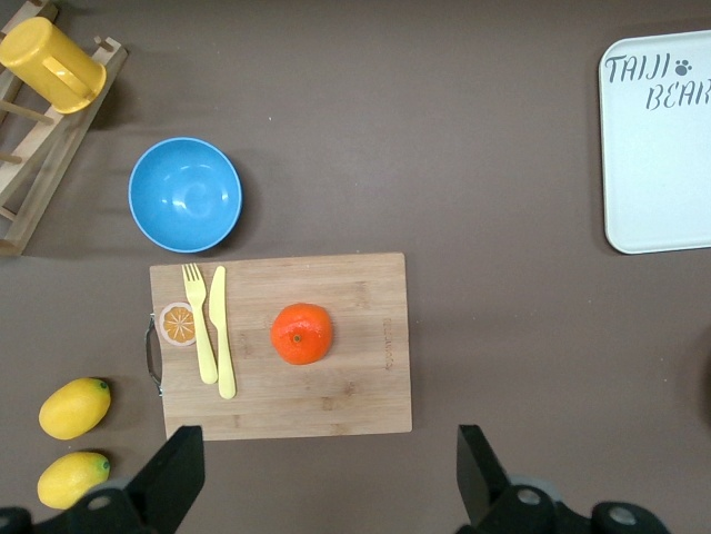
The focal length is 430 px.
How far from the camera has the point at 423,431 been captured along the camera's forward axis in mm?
583

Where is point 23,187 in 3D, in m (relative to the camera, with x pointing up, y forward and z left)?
(0.109, 0.551, 0.433)

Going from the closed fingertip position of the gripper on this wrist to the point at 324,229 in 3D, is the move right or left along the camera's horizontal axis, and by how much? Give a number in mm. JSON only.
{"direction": "left", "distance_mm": 34}

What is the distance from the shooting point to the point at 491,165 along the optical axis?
21.75 inches

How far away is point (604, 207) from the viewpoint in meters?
0.56

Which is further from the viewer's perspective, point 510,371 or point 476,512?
point 510,371

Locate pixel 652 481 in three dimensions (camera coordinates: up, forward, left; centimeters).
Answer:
(-28.7, 58.6, -40.3)

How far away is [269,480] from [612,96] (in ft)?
2.23

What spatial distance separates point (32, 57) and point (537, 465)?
0.77m

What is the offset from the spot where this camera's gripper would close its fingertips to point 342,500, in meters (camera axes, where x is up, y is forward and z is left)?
(-0.253, 0.428, 0.012)

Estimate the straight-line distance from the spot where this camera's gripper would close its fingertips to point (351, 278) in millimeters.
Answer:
393

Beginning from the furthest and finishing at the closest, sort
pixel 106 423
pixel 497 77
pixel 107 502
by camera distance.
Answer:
pixel 106 423, pixel 497 77, pixel 107 502

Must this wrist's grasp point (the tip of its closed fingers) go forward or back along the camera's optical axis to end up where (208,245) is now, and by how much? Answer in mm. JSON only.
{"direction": "forward", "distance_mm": 352}

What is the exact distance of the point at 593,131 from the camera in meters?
0.55

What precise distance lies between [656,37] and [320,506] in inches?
29.79

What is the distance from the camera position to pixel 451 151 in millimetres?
552

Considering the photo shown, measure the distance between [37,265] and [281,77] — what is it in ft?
1.34

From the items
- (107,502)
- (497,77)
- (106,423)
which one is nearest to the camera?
(107,502)

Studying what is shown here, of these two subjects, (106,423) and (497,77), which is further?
(106,423)

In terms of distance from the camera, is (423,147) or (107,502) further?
(423,147)

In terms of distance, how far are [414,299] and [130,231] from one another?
0.39 m

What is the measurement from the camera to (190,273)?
0.55 metres

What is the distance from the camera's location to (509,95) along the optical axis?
0.55 m

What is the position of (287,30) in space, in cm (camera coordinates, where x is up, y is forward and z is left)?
(30.5, 54.1, 9.1)

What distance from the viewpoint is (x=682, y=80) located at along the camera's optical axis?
1.783ft

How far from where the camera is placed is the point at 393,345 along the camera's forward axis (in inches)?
22.04

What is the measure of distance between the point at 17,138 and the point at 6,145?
0.057 ft
